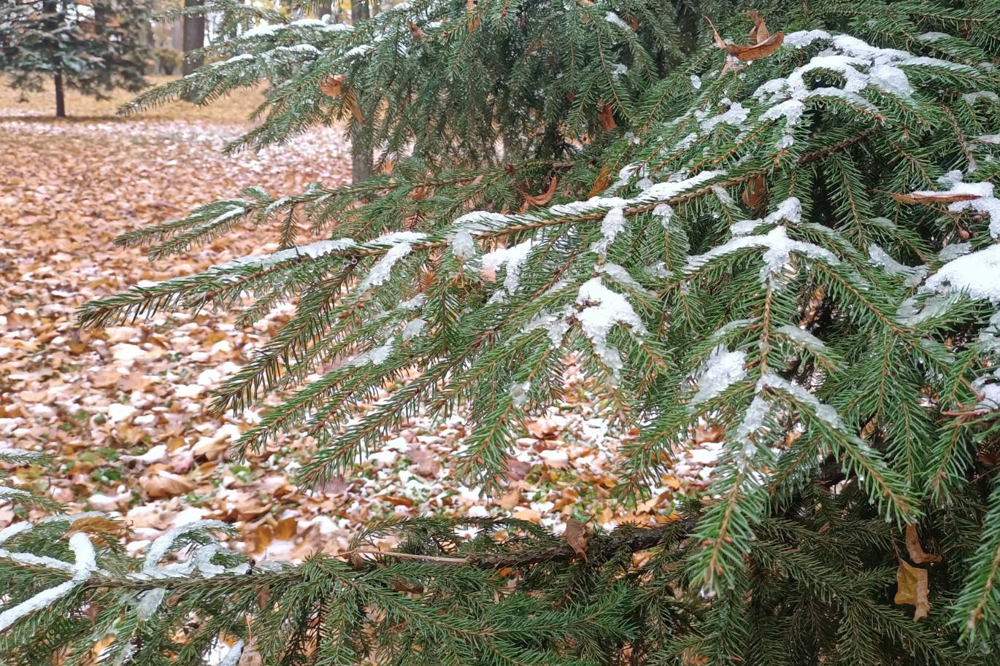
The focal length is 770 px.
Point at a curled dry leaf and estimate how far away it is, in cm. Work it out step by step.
Position in the image: (751, 49)
Edge pixels: (714, 42), (782, 41)
Apparent size = √((782 − 714)² + (42 − 41)²) = 68 px
True size ≈ 7.0 cm
Distance from the camera = focal length × true size ÷ apparent size = 770 × 7.0 ÷ 68 = 79.3 cm
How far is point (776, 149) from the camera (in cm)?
65.3
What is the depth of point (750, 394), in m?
0.511
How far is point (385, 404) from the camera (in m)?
0.614
